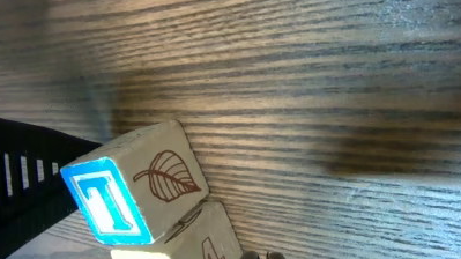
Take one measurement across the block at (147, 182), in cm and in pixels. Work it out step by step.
True span ~ 4.0 cm
Endpoints: (84, 216), (194, 158)
Span in the image = sqrt((194 - 84)**2 + (216 - 158)**2) = 124 px
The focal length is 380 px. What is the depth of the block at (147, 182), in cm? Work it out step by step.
Distance from the camera = focal length * true span / span in the image = 380 * 4.0 / 124 = 12.3 cm
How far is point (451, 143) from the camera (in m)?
0.091
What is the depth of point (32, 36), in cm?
15.2
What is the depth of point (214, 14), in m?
0.108
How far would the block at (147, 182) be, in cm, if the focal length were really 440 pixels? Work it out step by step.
Distance from the camera = focal length * true span / span in the image = 440 * 4.0 / 124 = 14.2 cm
